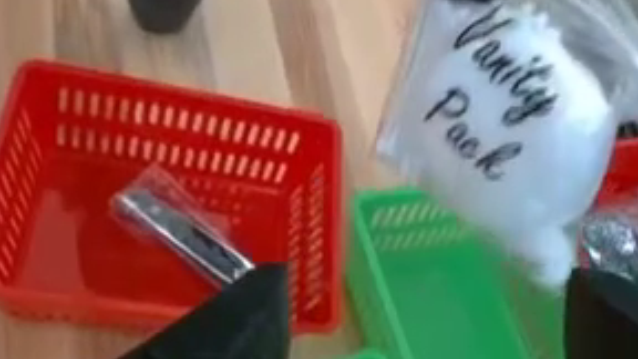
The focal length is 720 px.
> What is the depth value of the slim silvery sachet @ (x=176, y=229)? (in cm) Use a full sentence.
The depth of the slim silvery sachet @ (x=176, y=229) is 35.9 centimetres.
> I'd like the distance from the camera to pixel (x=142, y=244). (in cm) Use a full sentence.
By my estimate, pixel (x=142, y=244) is 35.8 centimetres from the camera.
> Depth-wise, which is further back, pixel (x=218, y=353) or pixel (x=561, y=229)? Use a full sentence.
Between pixel (x=218, y=353) and pixel (x=561, y=229), the one lying at greater depth is pixel (x=561, y=229).
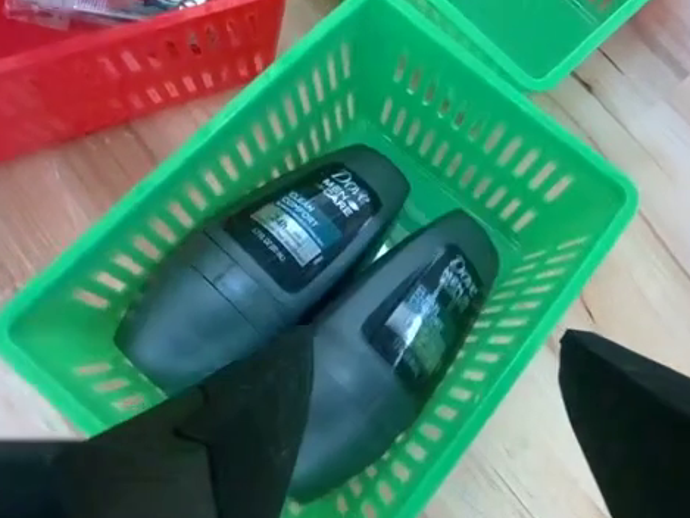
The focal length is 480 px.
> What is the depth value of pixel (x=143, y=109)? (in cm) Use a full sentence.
The depth of pixel (x=143, y=109) is 19.7 centimetres.
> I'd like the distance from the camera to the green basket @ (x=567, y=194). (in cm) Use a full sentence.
By my estimate, the green basket @ (x=567, y=194) is 15.4 centimetres from the camera.
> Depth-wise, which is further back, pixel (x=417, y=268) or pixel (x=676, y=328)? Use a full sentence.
Between pixel (x=417, y=268) and pixel (x=676, y=328), the one lying at greater depth is pixel (x=676, y=328).
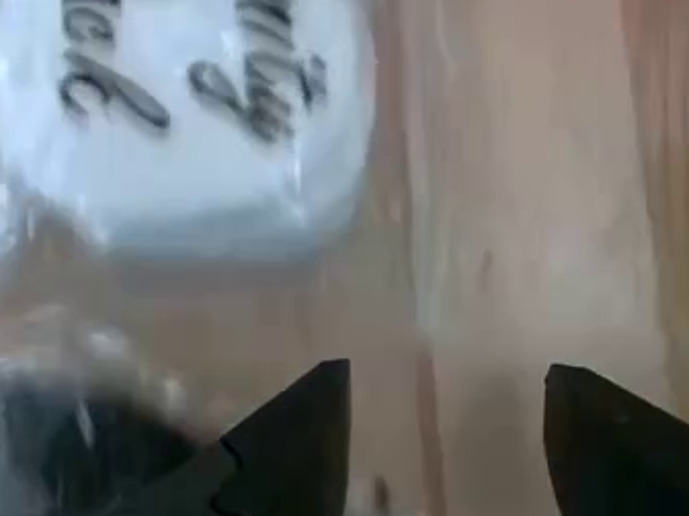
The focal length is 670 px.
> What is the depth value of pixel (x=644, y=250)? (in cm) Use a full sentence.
The depth of pixel (x=644, y=250) is 12.2 centimetres.
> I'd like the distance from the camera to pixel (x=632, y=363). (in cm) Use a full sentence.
By my estimate, pixel (x=632, y=363) is 11.9 centimetres from the camera.
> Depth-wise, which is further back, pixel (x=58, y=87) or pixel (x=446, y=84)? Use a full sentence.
Between pixel (x=58, y=87) and pixel (x=446, y=84), the one lying at greater depth is pixel (x=446, y=84).
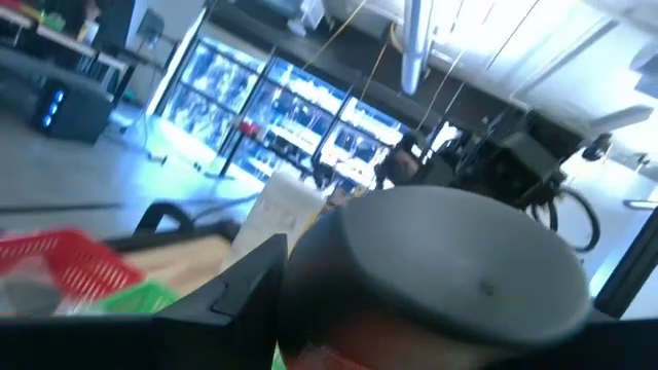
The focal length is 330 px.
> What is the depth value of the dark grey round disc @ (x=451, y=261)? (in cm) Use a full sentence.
The depth of the dark grey round disc @ (x=451, y=261) is 5.7 centimetres.
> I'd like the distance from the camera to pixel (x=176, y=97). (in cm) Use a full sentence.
By my estimate, pixel (x=176, y=97) is 482.1 centimetres from the camera.
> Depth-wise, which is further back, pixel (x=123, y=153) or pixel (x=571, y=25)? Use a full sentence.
Between pixel (x=123, y=153) and pixel (x=571, y=25), the one lying at greater depth is pixel (x=123, y=153).
